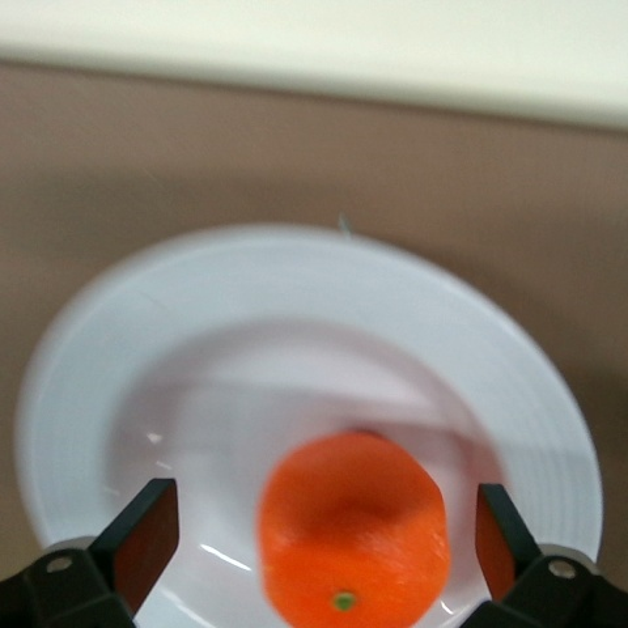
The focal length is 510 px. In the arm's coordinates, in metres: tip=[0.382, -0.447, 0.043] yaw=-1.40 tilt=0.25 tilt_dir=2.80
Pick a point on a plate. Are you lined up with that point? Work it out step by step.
Plate: pixel (226, 347)
Spot straight below the gripper: (331, 498)
Error right in the image ≈ -0.043 m
Error up in the image ≈ 0.043 m
Image right, in the arm's axes = (cos(yaw), sin(yaw)) = (cos(-1.40), sin(-1.40)) = (0.170, -0.985)
Image up, in the arm's axes = (-sin(yaw), cos(yaw)) = (0.985, 0.170)
Move = error right × image right + error up × image up = -0.043 × (0.170, -0.985) + 0.043 × (0.985, 0.170) = (0.035, 0.050) m
Goal = tip + move = (0.382, -0.447) + (0.035, 0.050) = (0.417, -0.397) m
Distance to move = √(0.035² + 0.050²) = 0.061 m
Lined up (within 0.02 m)? 0.061 ≥ 0.02, so no
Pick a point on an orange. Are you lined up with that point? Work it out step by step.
Orange: pixel (351, 523)
Spot straight below the gripper: (331, 498)
Error right in the image ≈ 0.007 m
Error up in the image ≈ -0.007 m
Image right, in the arm's axes = (cos(yaw), sin(yaw)) = (cos(-1.40), sin(-1.40)) = (0.170, -0.985)
Image up, in the arm's axes = (-sin(yaw), cos(yaw)) = (0.985, 0.170)
Move = error right × image right + error up × image up = 0.007 × (0.170, -0.985) + (-0.007) × (0.985, 0.170) = (-0.006, -0.008) m
Goal = tip + move = (0.382, -0.447) + (-0.006, -0.008) = (0.376, -0.455) m
Distance to move = √((-0.006)² + (-0.008)²) = 0.010 m
Lined up (within 0.02 m)? 0.010 < 0.02, so yes
